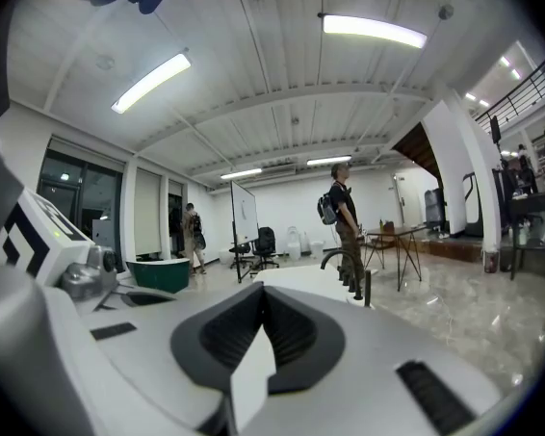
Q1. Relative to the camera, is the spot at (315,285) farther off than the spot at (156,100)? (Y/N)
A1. N

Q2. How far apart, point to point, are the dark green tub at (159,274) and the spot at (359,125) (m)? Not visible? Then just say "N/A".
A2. 4.94

